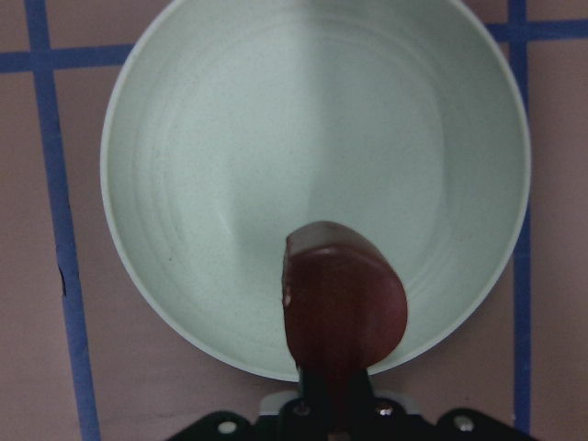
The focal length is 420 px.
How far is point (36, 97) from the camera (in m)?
0.209
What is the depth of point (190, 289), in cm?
21.9
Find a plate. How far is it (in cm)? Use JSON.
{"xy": [264, 118], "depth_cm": 21.4}
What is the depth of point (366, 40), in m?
0.204
